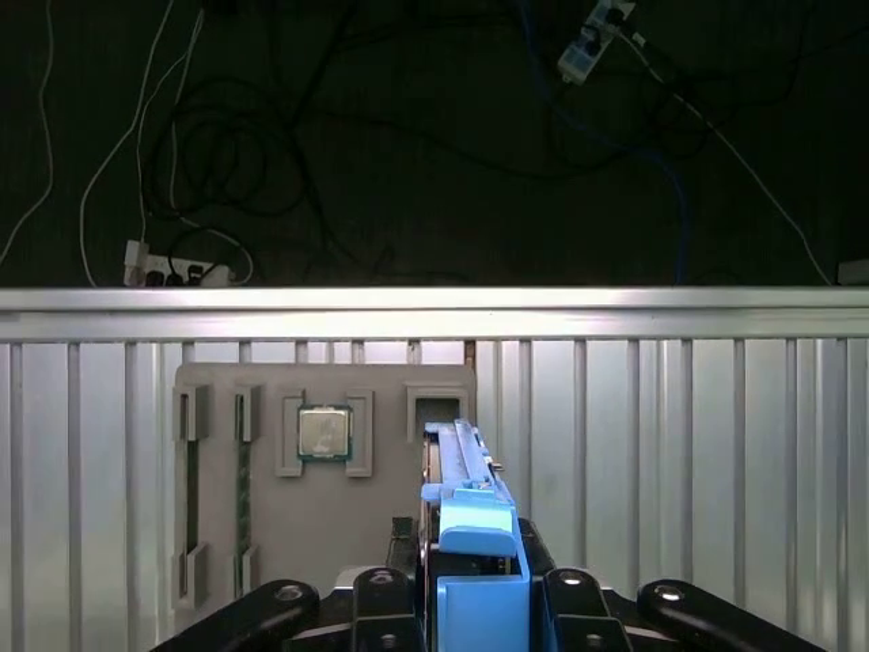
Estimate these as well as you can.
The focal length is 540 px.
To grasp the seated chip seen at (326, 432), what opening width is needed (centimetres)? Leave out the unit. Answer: 3.5
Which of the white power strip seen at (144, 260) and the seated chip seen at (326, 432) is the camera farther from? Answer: white power strip
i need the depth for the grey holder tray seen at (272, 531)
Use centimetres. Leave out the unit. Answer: 36.8
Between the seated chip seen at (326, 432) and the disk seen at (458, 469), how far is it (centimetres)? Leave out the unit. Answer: 20.9
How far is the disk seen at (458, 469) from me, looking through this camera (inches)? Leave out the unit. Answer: 6.6
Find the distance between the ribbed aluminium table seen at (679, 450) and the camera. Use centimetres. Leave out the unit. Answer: 38.9
